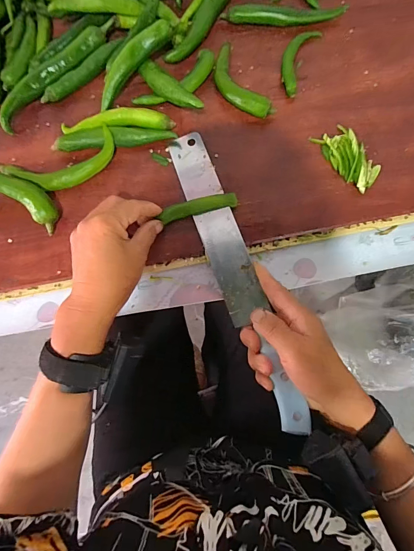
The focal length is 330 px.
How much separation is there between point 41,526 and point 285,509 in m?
0.19

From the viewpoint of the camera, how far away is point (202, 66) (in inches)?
15.79

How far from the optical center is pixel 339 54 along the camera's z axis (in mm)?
409

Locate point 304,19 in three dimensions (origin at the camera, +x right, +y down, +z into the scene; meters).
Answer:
(0.122, -0.318, 0.414)

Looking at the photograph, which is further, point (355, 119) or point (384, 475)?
point (355, 119)

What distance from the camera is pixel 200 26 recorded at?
0.41 meters

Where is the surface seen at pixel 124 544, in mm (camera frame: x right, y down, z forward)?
(-55, 182, 223)

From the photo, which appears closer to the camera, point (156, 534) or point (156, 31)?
point (156, 534)

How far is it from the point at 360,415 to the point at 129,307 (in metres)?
0.25

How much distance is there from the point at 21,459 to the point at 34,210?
0.796 ft

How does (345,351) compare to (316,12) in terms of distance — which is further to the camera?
(345,351)

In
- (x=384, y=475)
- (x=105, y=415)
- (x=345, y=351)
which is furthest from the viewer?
(x=345, y=351)

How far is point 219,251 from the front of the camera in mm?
363

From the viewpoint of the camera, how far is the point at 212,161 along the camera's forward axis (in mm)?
385

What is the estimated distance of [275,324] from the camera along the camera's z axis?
0.31 meters

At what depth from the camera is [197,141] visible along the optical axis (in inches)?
15.43

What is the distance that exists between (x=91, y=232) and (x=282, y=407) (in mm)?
243

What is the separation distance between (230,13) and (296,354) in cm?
41.7

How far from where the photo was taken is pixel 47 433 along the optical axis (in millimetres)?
288

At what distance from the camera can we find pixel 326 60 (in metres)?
0.41

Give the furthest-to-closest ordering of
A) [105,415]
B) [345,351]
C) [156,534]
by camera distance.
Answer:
[345,351] > [105,415] > [156,534]

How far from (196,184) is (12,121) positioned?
0.24 meters

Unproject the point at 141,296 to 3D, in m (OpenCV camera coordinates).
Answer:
(-0.073, 0.023, 0.368)
